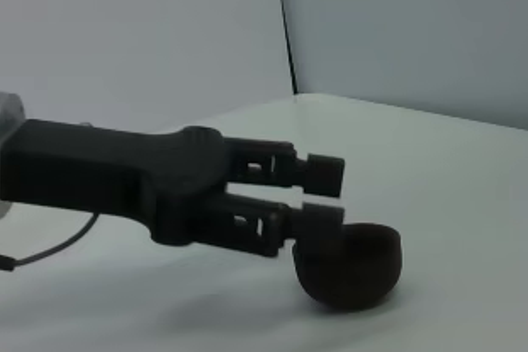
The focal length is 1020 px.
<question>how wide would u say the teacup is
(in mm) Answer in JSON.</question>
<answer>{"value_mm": 48}</answer>
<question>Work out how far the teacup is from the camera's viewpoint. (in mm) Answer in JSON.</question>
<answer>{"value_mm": 464}</answer>
